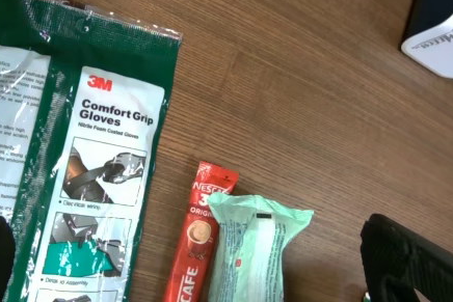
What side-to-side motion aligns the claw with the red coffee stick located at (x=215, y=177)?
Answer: right: 1.9 cm
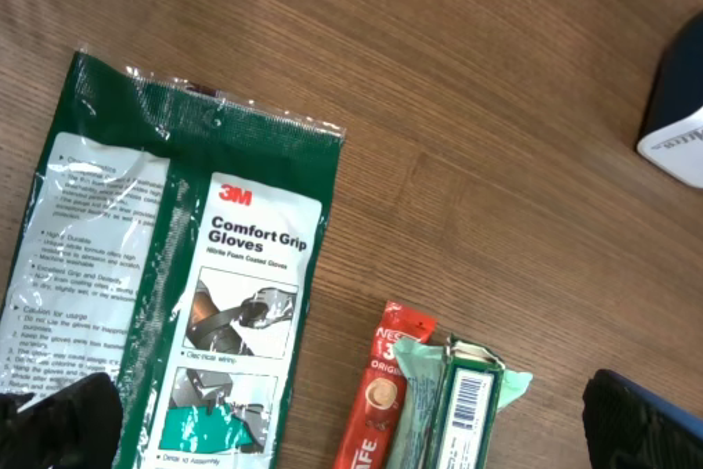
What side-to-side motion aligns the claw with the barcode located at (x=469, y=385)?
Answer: right: 5.2 cm
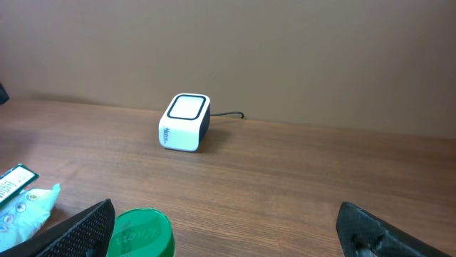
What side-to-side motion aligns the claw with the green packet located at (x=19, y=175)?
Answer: left: 28.0 cm
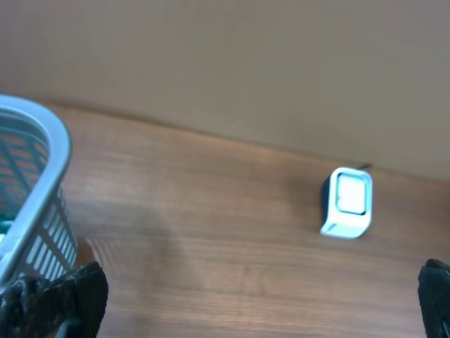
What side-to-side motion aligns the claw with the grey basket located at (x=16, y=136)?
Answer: left: 26.5 cm
